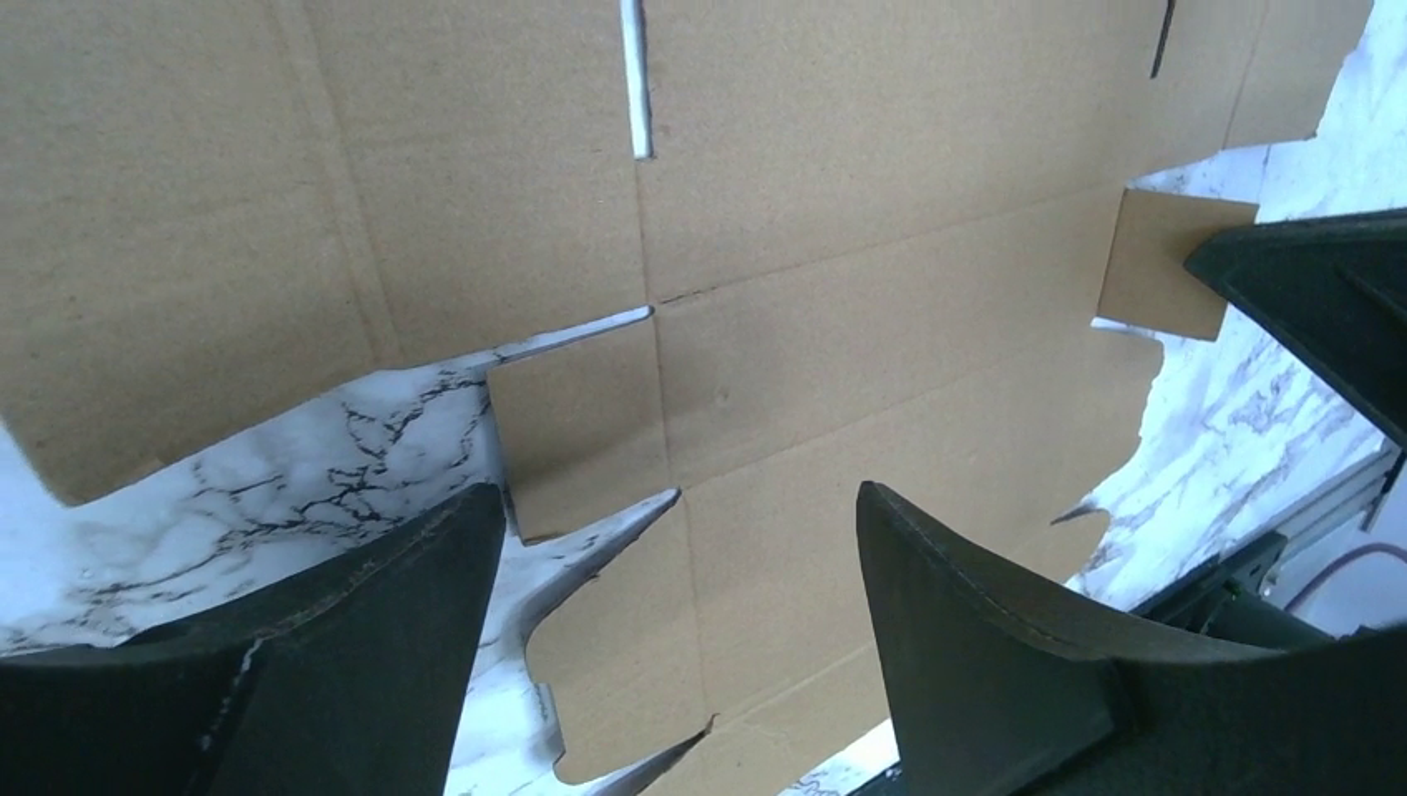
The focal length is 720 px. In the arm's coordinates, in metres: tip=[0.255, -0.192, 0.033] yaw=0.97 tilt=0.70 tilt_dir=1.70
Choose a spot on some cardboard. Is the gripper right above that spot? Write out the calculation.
Cardboard: pixel (329, 194)
Spot straight below the gripper: (626, 453)
Offset right in the picture: about -0.051 m
Offset up in the picture: about 0.062 m
Picture right, in the arm's axes = (cos(yaw), sin(yaw)) = (cos(0.97), sin(0.97)) = (0.565, 0.825)
Picture up, in the arm's axes = (-sin(yaw), cos(yaw)) = (-0.825, 0.565)
Move = offset right * picture right + offset up * picture up = -0.051 * (0.565, 0.825) + 0.062 * (-0.825, 0.565) = (-0.080, -0.007) m
Goal = tip + move = (0.255, -0.192) + (-0.080, -0.007) = (0.175, -0.199) m
Distance to move = sqrt((-0.080)^2 + (-0.007)^2) = 0.080 m
Lined up (within 0.02 m)? 0.080 >= 0.02, so no
